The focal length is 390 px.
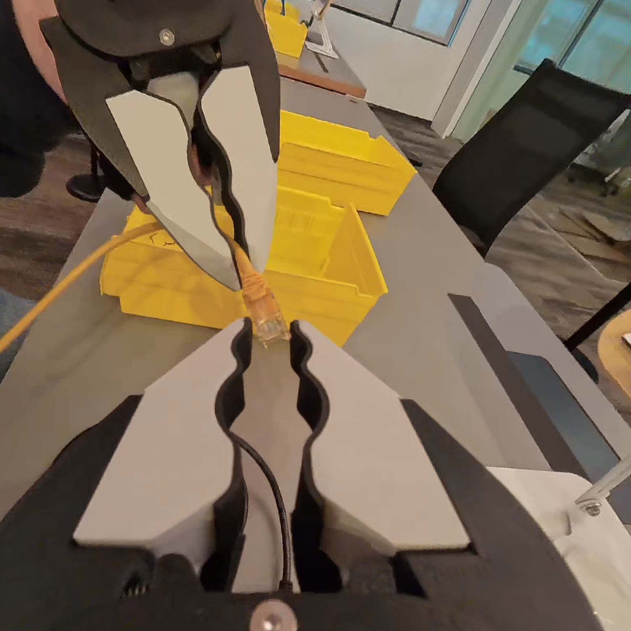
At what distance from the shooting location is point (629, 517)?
0.44 metres

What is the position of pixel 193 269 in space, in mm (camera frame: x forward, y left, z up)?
(373, 124, 42)

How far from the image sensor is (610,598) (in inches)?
13.43

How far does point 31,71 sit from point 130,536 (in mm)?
275

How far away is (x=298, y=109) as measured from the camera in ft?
4.46

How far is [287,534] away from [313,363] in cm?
24.9

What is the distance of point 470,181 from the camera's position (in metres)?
1.41

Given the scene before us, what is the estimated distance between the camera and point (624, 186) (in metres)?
5.35

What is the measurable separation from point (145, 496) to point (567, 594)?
69 millimetres

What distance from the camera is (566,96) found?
1262mm

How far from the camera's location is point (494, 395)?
525mm

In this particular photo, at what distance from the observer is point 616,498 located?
45.6 centimetres

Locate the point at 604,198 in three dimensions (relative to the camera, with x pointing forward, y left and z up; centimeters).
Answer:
(505.7, -320.8, 125.0)

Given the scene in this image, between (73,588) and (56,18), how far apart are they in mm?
197

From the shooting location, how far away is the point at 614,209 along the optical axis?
4.79 metres

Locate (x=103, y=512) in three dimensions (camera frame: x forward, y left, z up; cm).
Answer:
(5.9, 3.7, -3.5)
